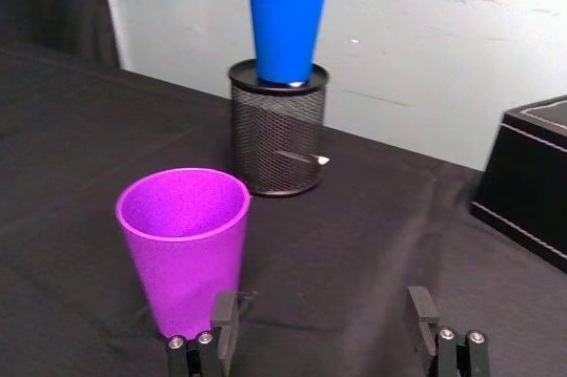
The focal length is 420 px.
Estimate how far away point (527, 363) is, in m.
0.230
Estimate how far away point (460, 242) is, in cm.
32.0
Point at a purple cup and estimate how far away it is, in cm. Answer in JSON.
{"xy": [181, 217], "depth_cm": 23.4}
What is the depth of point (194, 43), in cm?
91.5
